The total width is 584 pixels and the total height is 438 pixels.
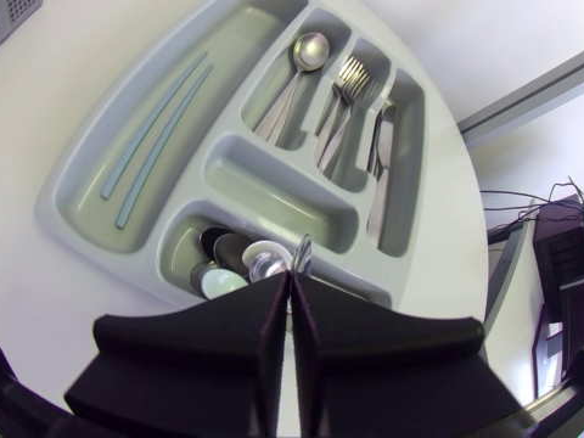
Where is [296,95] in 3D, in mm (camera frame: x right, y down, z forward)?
(4, -130, 273)

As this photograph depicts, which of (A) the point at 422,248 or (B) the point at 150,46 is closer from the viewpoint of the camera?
(B) the point at 150,46

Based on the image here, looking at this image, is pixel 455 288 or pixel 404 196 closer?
pixel 404 196

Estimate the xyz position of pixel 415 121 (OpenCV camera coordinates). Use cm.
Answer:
(15.8, -12.4, 31.4)

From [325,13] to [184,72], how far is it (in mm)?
189

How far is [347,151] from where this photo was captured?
0.28 m

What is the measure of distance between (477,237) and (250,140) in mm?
424

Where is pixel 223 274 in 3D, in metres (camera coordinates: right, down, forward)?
(-0.044, 0.036, 0.172)

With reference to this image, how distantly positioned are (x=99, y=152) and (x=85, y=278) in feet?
0.30

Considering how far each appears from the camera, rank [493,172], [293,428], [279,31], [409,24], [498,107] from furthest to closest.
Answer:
[493,172]
[409,24]
[498,107]
[279,31]
[293,428]

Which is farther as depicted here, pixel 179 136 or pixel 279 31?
pixel 279 31

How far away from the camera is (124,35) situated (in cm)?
19.9

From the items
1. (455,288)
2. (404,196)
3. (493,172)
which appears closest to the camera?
(404,196)

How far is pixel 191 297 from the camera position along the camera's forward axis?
15.6cm

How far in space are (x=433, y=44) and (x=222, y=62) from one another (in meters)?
0.58

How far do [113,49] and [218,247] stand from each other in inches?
8.79

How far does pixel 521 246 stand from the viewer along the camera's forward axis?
22.00 inches

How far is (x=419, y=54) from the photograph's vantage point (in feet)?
1.87

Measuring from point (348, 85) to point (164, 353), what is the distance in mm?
341

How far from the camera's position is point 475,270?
376 millimetres

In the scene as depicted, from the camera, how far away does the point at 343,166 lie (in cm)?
26.9

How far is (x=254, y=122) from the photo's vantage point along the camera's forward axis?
0.795ft

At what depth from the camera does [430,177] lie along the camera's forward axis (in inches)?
14.45
